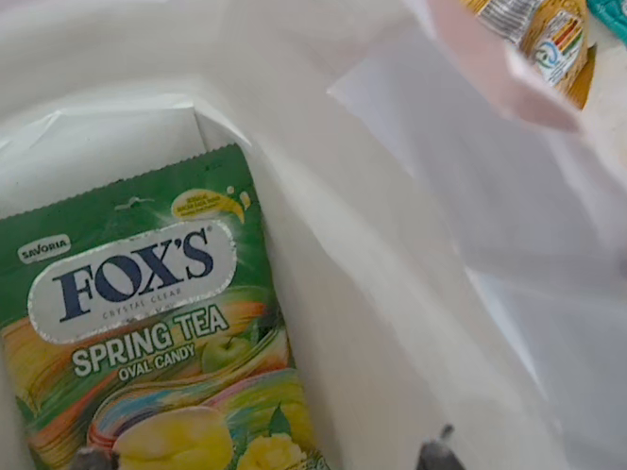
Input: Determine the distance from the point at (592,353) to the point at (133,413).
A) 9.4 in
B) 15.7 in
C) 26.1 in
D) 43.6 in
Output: A
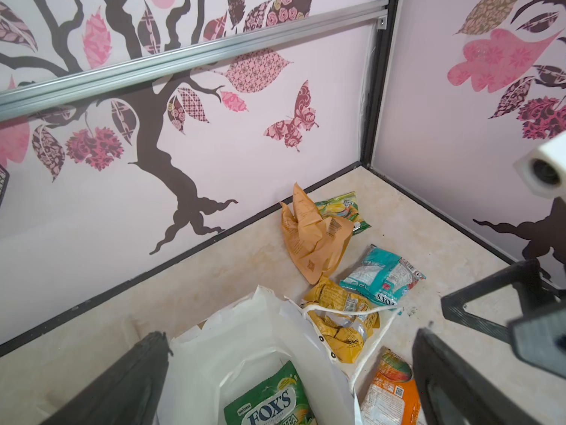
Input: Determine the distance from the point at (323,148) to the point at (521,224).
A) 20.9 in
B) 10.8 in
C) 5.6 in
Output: A
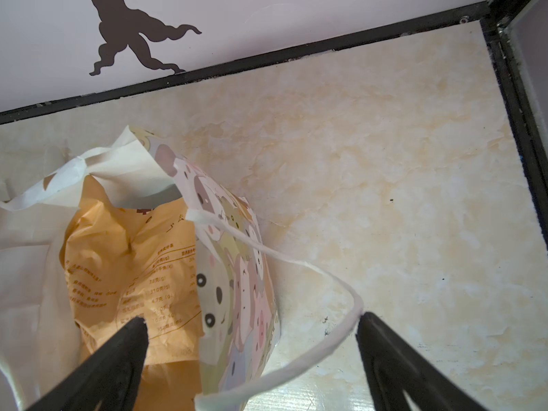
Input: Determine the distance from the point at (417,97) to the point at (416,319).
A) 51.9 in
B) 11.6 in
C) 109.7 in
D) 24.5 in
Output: B
